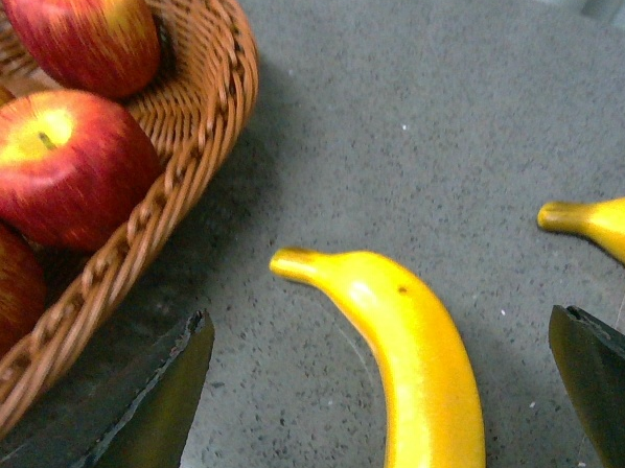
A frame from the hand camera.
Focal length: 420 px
Measure the gap from the fingertips to the basket @ (193, 110).
Answer:
Around 21.5cm, I'd say.
Measure the gap from the fingertips to the red apple @ (22, 277).
Answer:
Around 15.1cm, I'd say.
Measure the gap from the fingertips to the yellow banana @ (408, 327).
Answer:
Around 7.9cm, I'd say.
